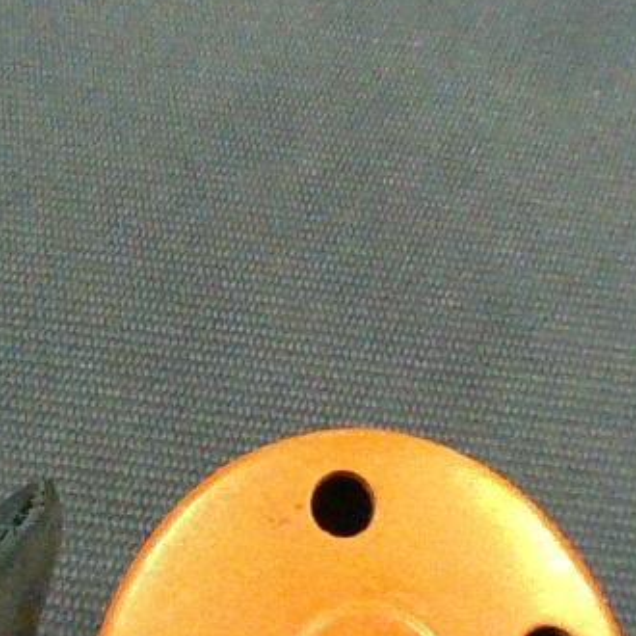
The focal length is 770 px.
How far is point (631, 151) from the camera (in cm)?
18.1
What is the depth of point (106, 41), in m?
0.19
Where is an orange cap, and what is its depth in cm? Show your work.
Pixel: (353, 590)
Opposite edges: (120, 587), (598, 587)
Span in the image = 598 − 120 = 478 px
Physical span ≈ 4.8 cm
Distance from the camera = focal length × physical span ÷ span in the image = 770 × 4.8 ÷ 478 = 7.7 cm
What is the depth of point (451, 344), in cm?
15.3
